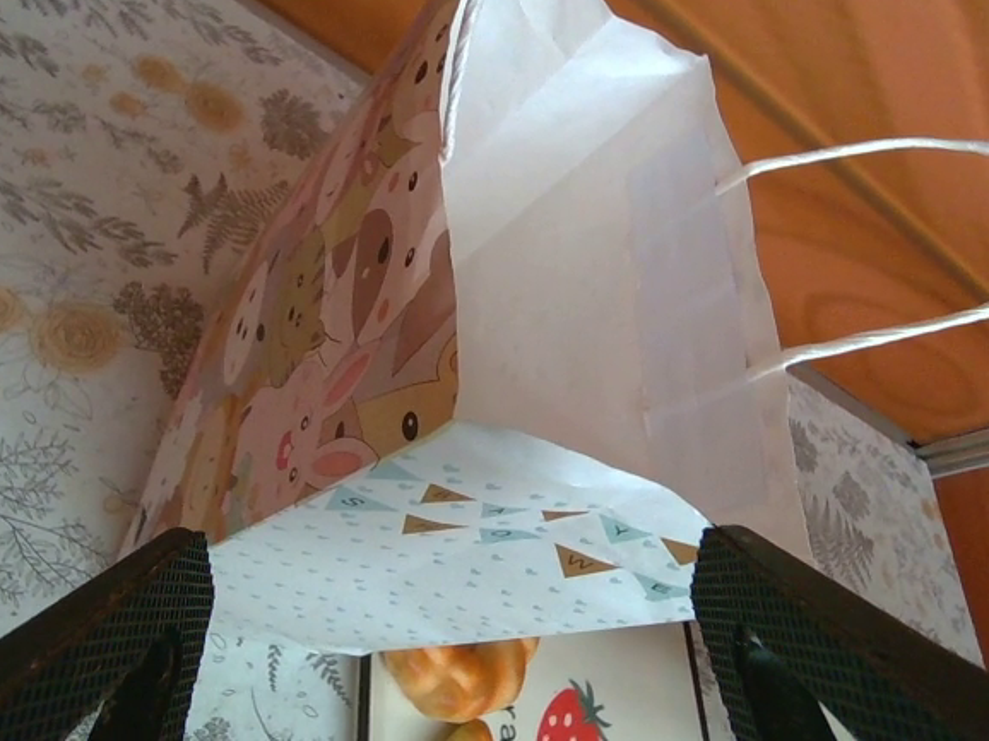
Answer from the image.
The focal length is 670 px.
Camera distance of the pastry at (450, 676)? Roughly 35.1 cm.
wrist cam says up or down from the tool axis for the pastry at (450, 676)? Down.
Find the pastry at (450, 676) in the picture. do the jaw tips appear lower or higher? Higher.
